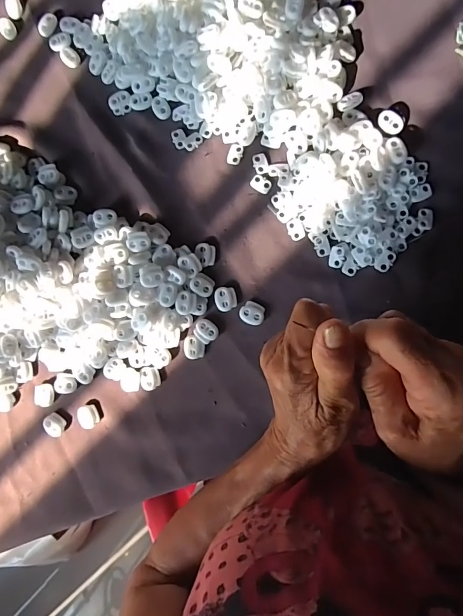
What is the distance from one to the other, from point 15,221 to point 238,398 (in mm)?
269

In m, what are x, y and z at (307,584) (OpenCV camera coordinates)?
(0.036, 0.132, 0.194)

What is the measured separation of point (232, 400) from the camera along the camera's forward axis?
372mm

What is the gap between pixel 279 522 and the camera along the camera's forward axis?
0.231 meters

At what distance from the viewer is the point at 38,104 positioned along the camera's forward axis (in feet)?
1.294

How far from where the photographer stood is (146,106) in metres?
0.375

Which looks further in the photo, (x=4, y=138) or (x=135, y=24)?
(x=4, y=138)

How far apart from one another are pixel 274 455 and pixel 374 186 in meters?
0.232

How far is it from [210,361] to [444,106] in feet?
0.987

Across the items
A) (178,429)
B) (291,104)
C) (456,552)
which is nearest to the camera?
(456,552)

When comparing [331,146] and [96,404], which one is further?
[96,404]

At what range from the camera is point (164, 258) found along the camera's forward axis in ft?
1.196

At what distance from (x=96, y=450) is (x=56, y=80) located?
1.217ft

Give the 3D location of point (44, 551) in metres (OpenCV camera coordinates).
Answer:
(-0.398, 0.518, 0.852)

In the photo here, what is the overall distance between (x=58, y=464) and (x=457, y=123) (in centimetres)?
48.5

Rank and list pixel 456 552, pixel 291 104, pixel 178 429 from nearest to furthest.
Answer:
1. pixel 456 552
2. pixel 291 104
3. pixel 178 429

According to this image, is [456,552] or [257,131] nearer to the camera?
[456,552]

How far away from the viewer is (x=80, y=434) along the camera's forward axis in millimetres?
395

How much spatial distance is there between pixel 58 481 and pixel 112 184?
30.0 centimetres

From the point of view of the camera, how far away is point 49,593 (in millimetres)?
2159

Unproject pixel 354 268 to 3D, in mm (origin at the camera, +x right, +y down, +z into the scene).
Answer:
(107, -35, 349)

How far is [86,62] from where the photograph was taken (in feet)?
1.254

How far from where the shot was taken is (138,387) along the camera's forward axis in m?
0.379
